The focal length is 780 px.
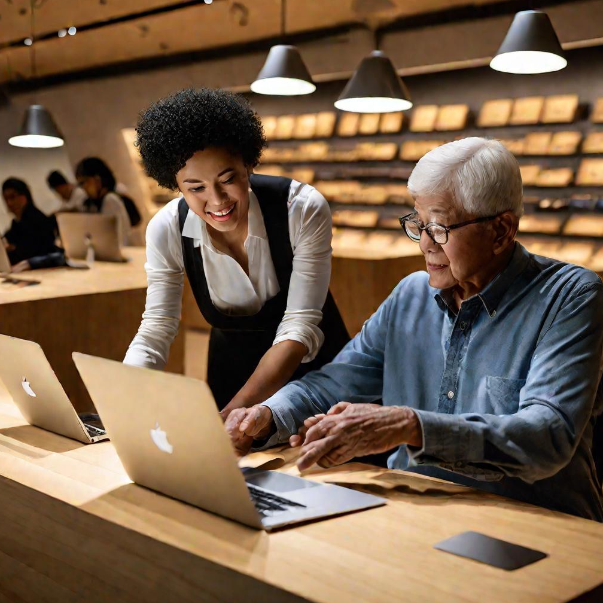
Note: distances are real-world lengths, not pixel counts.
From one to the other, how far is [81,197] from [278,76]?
10.8 feet

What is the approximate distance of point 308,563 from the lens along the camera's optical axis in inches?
40.3

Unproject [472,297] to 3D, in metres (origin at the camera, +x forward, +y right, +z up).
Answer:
(1.58, 0.35, 0.01)

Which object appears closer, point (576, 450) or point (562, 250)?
point (576, 450)

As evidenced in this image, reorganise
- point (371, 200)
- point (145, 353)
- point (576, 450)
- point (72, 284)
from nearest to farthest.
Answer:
point (576, 450) → point (145, 353) → point (72, 284) → point (371, 200)

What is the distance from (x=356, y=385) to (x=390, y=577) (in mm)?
819

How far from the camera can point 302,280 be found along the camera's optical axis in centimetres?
200

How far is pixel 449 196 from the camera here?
1525mm

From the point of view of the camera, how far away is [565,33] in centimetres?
536

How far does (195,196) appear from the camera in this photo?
1.88 m

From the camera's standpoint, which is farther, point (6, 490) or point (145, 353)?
point (145, 353)

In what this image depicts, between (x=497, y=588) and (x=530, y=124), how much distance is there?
5.45 m

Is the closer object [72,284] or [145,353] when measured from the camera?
[145,353]

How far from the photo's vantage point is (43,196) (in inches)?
461

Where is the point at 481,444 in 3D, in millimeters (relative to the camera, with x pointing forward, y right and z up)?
(1320, 305, -242)

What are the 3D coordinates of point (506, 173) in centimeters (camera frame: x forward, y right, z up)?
(152, 40, 25)

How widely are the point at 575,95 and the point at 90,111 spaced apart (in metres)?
6.28

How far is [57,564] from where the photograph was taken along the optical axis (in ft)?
4.13

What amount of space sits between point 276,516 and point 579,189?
16.8ft

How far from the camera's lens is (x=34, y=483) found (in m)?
1.33

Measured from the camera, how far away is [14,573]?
1341 mm

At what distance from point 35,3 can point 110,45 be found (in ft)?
2.97

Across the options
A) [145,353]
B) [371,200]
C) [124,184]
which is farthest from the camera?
[124,184]
